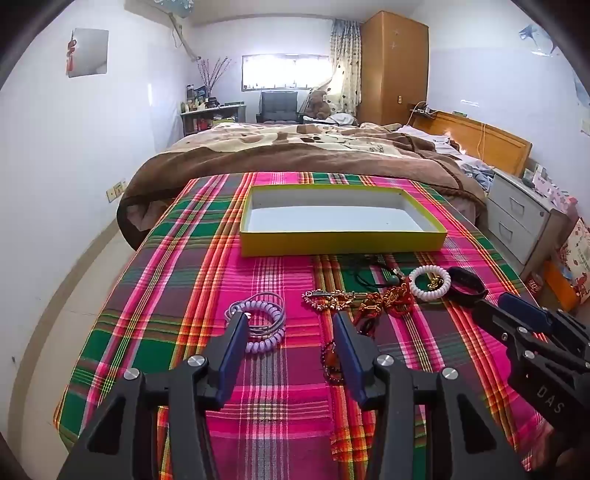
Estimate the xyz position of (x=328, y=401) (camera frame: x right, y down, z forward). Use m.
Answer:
(0.026, 0.103, 0.138)

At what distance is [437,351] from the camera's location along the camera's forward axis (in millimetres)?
164

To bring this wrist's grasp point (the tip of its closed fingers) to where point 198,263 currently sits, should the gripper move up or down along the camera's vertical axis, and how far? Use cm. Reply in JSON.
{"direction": "up", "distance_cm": 2.9}

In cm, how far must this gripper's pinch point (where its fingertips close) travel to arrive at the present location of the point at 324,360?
6.2

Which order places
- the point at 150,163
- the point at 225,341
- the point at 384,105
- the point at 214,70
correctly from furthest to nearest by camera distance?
1. the point at 214,70
2. the point at 384,105
3. the point at 150,163
4. the point at 225,341

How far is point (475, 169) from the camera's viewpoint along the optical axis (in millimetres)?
955

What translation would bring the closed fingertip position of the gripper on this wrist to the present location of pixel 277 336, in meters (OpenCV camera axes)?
(-0.012, 0.028, 0.046)

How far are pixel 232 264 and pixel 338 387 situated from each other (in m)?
0.172

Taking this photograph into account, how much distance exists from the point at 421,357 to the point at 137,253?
0.360m

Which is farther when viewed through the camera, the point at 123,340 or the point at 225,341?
the point at 123,340

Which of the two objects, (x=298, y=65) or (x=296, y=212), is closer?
(x=296, y=212)

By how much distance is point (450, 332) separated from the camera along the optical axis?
0.178m

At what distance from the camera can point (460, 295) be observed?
0.203 meters

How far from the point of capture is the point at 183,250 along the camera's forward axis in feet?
0.890

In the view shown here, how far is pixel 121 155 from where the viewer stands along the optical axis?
1.230 meters

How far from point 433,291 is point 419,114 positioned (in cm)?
242.0

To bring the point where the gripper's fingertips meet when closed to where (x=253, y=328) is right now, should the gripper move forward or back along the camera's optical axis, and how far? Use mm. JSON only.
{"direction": "forward", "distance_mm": 50}

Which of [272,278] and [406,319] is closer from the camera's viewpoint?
[406,319]

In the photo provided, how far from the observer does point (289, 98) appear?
7.598ft

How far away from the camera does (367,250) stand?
270 mm

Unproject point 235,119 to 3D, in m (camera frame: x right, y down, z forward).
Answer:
(-0.674, -1.644, 2.272)

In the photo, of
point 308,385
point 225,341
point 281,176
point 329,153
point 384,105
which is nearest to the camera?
point 225,341

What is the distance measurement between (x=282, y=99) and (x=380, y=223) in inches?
109.55

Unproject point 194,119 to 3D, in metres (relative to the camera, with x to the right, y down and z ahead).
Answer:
(-1.195, -1.702, 2.204)

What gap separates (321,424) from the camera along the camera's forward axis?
12.4 cm

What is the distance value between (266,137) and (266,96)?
1895mm

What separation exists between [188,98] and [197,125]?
0.441 metres
